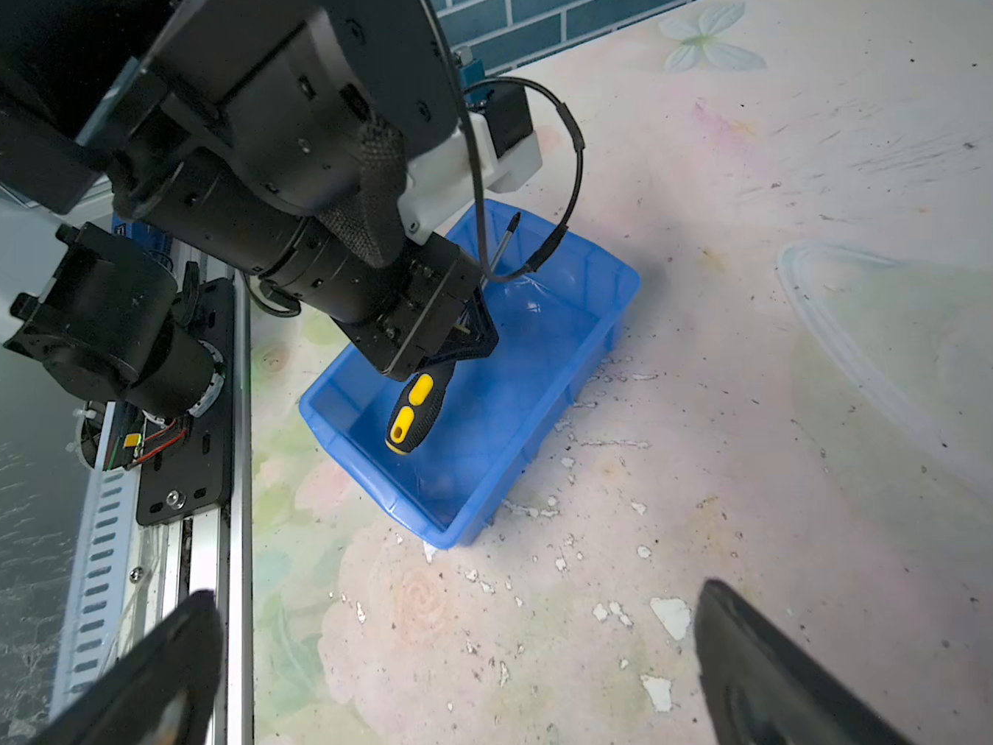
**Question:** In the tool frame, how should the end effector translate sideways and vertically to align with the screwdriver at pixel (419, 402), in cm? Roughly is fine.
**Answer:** left: 1; down: 8

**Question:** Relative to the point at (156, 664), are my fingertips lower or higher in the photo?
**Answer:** higher

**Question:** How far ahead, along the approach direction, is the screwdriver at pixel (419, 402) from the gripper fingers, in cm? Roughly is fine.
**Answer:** 17

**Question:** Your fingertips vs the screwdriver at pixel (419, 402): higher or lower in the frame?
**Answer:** lower

